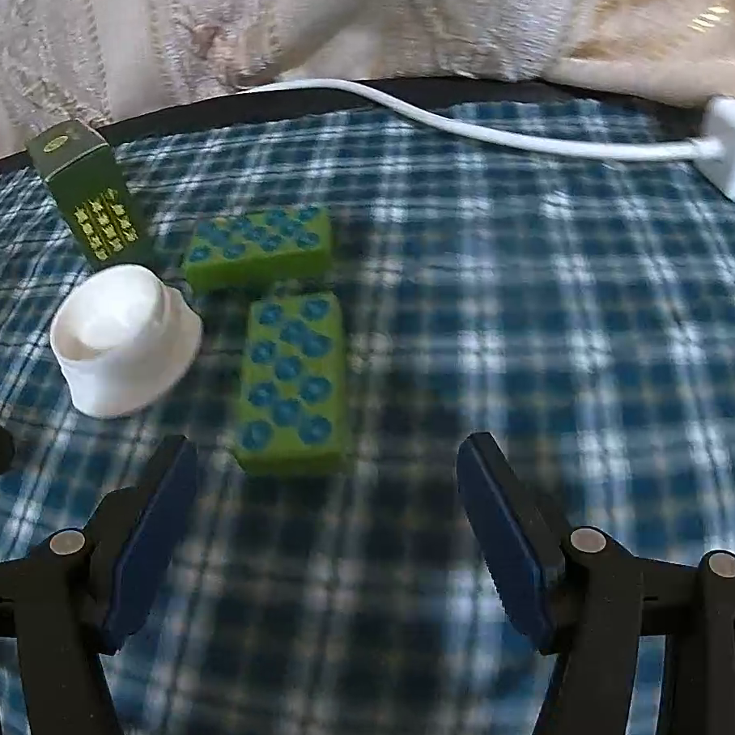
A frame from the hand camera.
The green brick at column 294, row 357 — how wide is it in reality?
32 mm
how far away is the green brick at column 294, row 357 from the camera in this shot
154 mm
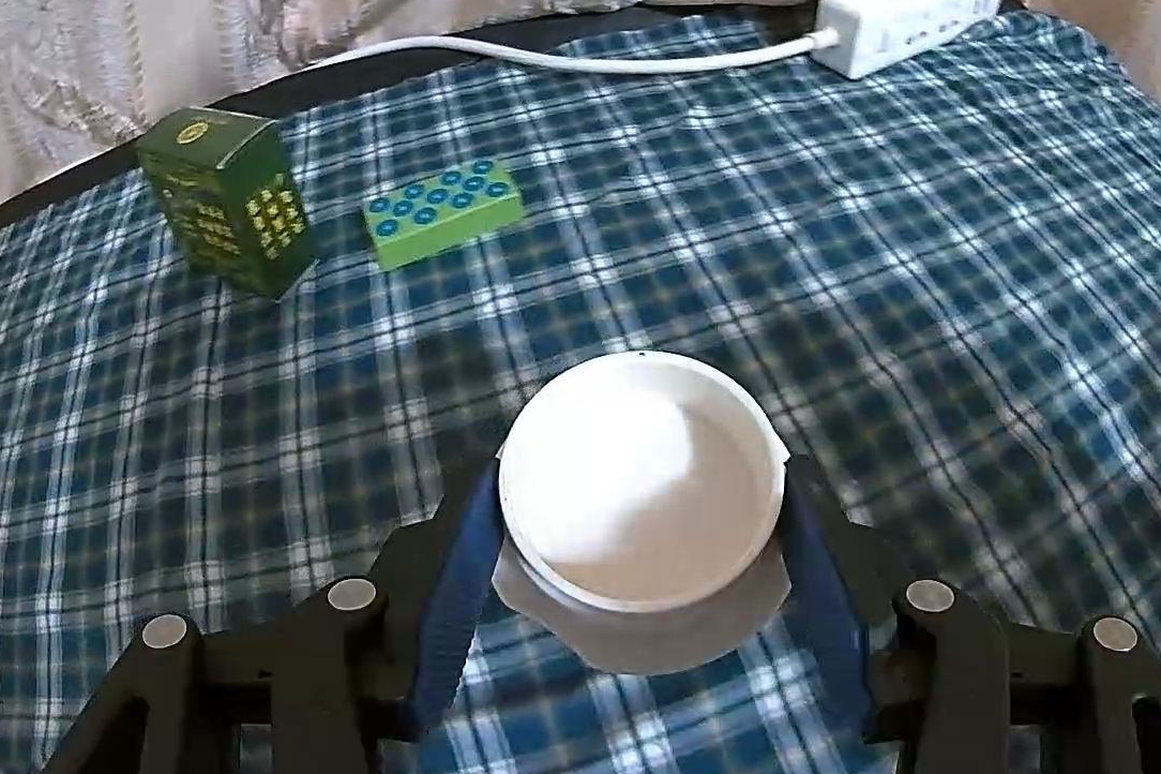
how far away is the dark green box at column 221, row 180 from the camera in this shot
188 mm
